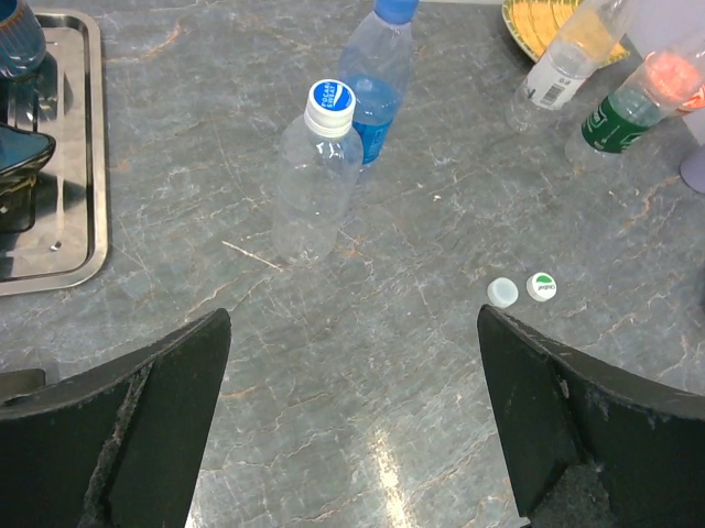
- estimated 3D distance, the surface at 310,263 to the surface at 655,442 (centimetres): 40
- the surface at 310,263 farther than the surface at 66,406 by (centimetres): 38
- estimated depth of the surface at 242,76 (centimetres): 53
- spatial distance the surface at 20,248 to the surface at 413,384 (centimetres): 39
